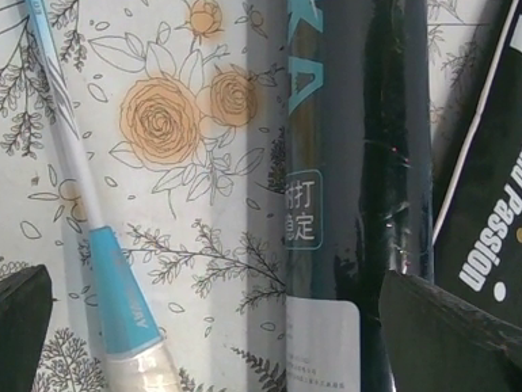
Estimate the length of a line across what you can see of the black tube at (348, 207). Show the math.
True span ≈ 6.2 cm
Edges: (289, 207), (430, 207)
Apparent span = 430 − 289 = 141 px
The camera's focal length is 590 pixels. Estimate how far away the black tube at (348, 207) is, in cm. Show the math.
Depth = focal length × true span ÷ apparent span = 590 × 6.2 ÷ 141 = 25.9 cm
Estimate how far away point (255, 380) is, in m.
0.276
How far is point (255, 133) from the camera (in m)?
0.283
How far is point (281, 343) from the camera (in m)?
0.286
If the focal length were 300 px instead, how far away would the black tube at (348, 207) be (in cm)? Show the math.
Depth = focal length × true span ÷ apparent span = 300 × 6.2 ÷ 141 = 13.2 cm
